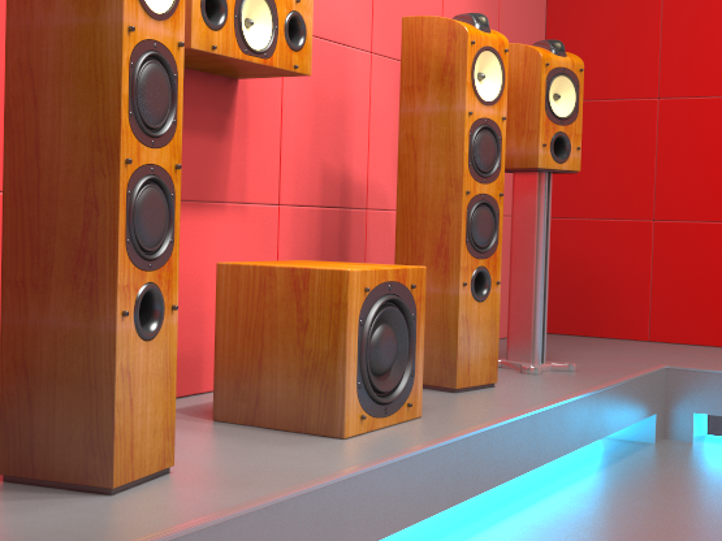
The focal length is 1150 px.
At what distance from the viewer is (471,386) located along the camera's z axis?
322 cm

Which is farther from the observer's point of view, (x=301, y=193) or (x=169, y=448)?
(x=301, y=193)

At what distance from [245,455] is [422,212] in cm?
117

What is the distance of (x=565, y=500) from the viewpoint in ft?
9.91

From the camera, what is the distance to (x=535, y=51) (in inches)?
141

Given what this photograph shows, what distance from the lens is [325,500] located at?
2039 mm

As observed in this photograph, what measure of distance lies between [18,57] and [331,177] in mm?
1651

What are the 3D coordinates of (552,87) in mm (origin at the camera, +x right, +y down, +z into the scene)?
(599, -573, 3619)

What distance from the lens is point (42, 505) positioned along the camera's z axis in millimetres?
1817

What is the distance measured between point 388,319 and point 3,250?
0.95 m

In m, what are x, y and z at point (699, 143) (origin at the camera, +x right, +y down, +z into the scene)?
(1.36, -0.51, 4.65)

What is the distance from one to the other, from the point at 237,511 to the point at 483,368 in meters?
1.54

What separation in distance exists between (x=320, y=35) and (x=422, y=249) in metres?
0.73

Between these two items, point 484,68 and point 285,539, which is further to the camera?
point 484,68

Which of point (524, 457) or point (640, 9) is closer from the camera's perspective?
point (524, 457)

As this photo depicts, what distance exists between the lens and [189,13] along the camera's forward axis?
2533 mm

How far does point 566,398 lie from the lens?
10.2ft

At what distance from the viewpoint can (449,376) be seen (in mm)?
3165

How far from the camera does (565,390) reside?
3270mm

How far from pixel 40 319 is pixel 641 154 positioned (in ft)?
11.0

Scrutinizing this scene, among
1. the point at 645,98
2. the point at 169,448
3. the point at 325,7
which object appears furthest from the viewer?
the point at 645,98

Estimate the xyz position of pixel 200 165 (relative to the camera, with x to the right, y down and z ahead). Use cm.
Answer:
(-41, -27, 295)

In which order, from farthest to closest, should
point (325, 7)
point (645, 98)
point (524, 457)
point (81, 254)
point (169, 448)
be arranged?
point (645, 98)
point (325, 7)
point (524, 457)
point (169, 448)
point (81, 254)
